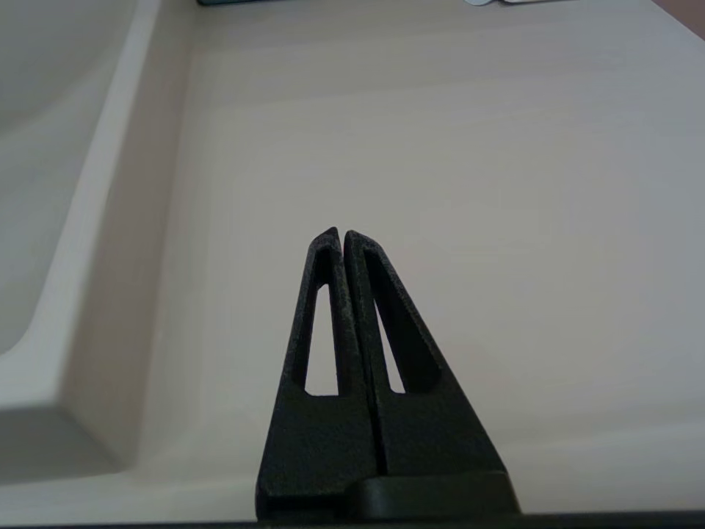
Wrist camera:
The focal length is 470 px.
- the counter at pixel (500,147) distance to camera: 11.5 inches
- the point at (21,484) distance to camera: 6.8 inches
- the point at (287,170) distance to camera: 11.1 inches
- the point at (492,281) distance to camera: 9.1 inches
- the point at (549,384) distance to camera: 7.9 inches
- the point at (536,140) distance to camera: 11.6 inches
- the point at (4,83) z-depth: 13.7 inches
